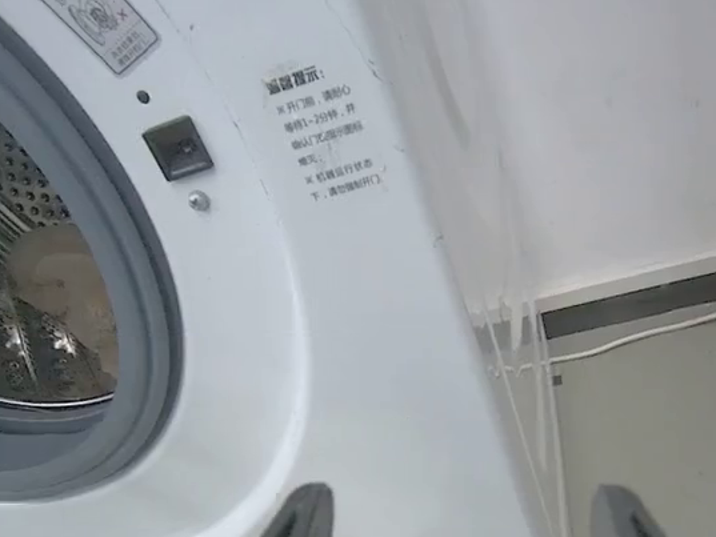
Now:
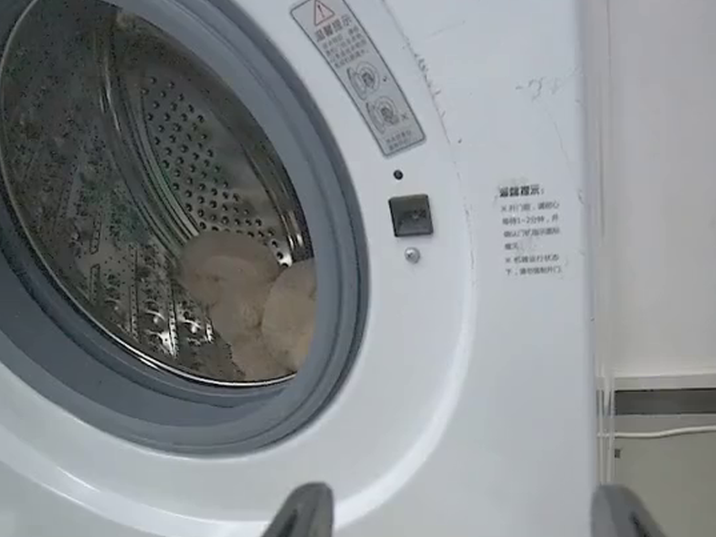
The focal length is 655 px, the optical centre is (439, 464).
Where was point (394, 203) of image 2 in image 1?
[151, 136]
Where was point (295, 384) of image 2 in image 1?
[123, 393]
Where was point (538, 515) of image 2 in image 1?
[447, 486]
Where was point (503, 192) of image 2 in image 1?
[273, 87]
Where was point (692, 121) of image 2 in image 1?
out of view
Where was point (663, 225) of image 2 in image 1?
[553, 118]
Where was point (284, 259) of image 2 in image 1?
hidden
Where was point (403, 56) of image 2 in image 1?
out of view
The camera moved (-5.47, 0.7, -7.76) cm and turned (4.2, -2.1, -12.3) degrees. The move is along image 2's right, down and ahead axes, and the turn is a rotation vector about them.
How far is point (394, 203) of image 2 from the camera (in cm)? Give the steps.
Match in image 1: (151, 136)
Lens distortion: small
Without the rotation = (151, 136) rotated by (-4.2, 2.1, 12.3) degrees = (256, 150)
Shift in x = 256 - 394 = -138 px
Pixels from centre = 256 - 439 = -183 px
Depth = (focal length × move right - pixels from centre × move ahead) / shift = (655 × (-5.47) - (-183) × (-7.76)) / (-138) = (-3582.85 - 1420.08) / (-138) = -5002.93 / (-138) = 36.3 cm
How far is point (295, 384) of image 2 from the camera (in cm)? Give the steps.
Match in image 1: (123, 393)
Lens distortion: small
Without the rotation = (123, 393) rotated by (-4.2, 2.1, 12.3) degrees = (171, 380)
Shift in x = 171 - 295 = -124 px
Pixels from centre = 171 - 439 = -268 px
Depth = (focal length × move right - pixels from centre × move ahead) / shift = (655 × (-5.47) - (-268) × (-7.76)) / (-124) = (-3582.85 - 2079.68) / (-124) = -5662.53 / (-124) = 45.7 cm
